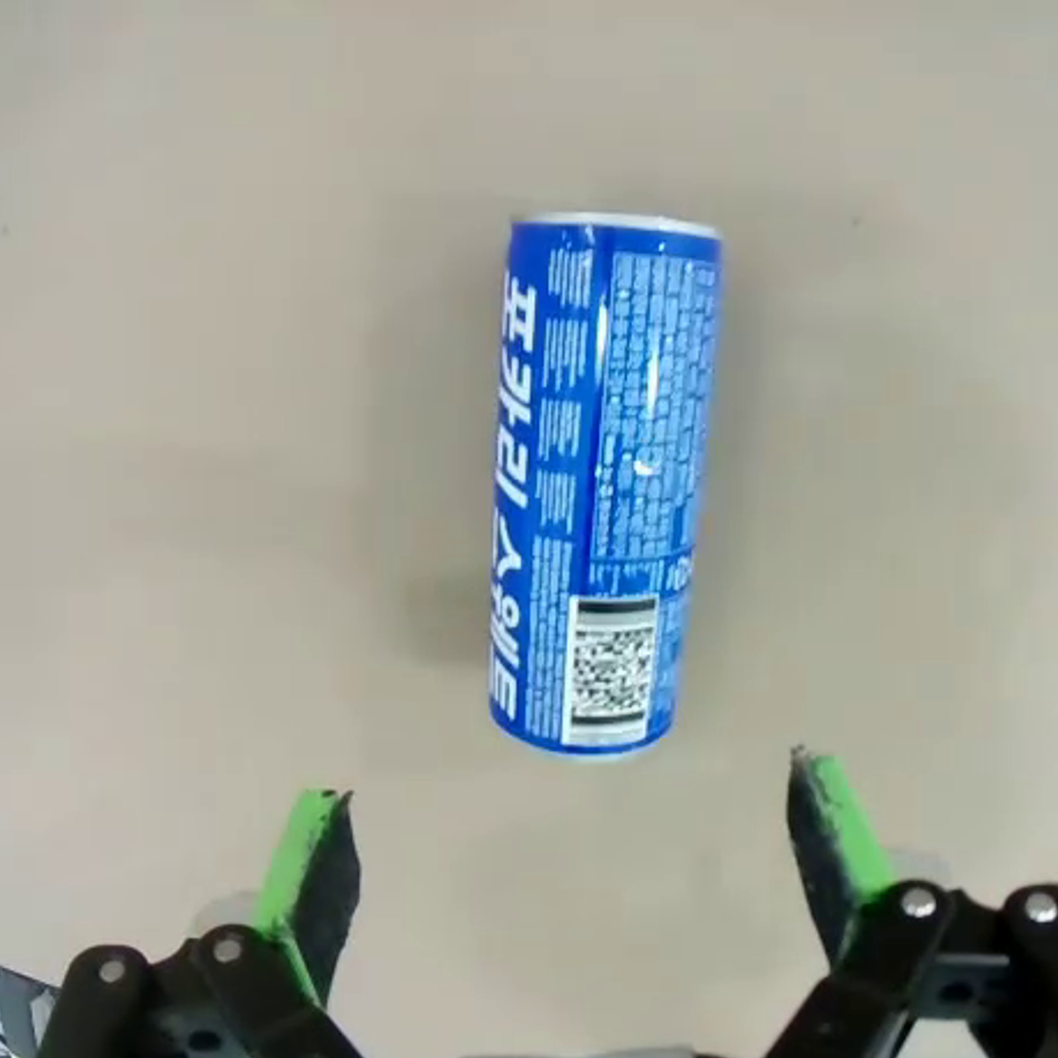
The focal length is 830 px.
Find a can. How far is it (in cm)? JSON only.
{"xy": [598, 482], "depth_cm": 18.6}
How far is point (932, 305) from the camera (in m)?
0.22
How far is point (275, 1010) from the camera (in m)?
0.09
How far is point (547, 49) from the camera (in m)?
0.20
